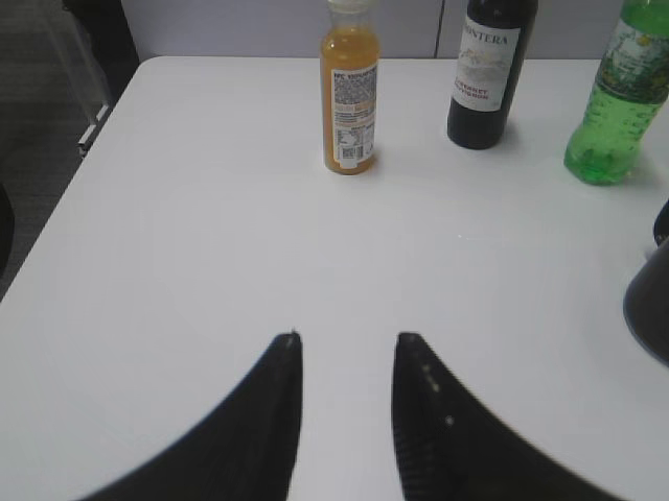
What depth does the camera see the point at (262, 119) at? Round it. -> The camera is 57 cm from the point at (262, 119).
Which one's further back, the point at (501, 461) or the point at (494, 339)? -> The more distant is the point at (494, 339).
Compute the norm of the vector from the point at (428, 114) to the point at (501, 461). Round it. -> Straight line: 54 cm.
Is distance camera to the point at (276, 271) smaller than 80 cm? (yes/no) -> yes
Which of the point at (185, 448) and the point at (562, 364) is the camera farther from? -> The point at (562, 364) is deeper.
If I drew a straight line from the point at (185, 448) to the point at (494, 339), how long would it be? Round it. -> They're about 34 cm apart.
From where this photo was taken, how far away is the point at (428, 114)? Round it. -> About 58 cm from the camera.
